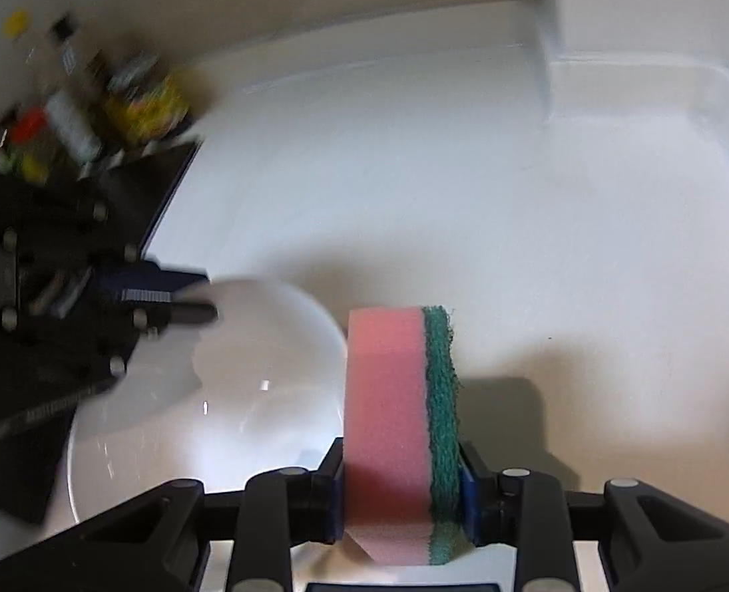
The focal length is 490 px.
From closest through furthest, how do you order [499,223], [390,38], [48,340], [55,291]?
[48,340], [499,223], [55,291], [390,38]

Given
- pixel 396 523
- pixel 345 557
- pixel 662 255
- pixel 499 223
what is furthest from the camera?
pixel 499 223

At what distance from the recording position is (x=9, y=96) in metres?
0.577

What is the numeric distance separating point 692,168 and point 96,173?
0.642 metres

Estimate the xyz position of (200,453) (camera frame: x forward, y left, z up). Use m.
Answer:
(0.233, 0.084, -0.078)

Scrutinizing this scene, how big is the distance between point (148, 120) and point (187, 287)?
0.381 metres

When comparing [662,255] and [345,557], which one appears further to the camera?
[662,255]

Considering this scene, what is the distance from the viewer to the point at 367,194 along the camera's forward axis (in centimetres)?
37.7

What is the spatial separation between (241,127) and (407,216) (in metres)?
0.255

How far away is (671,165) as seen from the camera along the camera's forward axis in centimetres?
31.3

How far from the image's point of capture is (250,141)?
1.571 ft

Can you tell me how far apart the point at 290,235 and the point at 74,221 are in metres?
0.186

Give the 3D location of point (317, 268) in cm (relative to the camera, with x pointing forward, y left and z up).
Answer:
(34.7, 3.3, 1.9)

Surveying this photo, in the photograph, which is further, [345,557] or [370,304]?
[370,304]

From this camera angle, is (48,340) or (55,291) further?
(55,291)

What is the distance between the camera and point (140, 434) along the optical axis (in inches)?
8.68

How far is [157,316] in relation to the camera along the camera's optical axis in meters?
0.221

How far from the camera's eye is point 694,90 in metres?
0.316

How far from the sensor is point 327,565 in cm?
20.7

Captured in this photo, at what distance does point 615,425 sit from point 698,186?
0.653ft

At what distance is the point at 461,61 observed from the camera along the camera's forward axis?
463 millimetres

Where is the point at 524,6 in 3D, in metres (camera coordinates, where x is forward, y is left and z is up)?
(0.422, -0.154, 0.297)

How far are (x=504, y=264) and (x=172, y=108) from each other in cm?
43.2
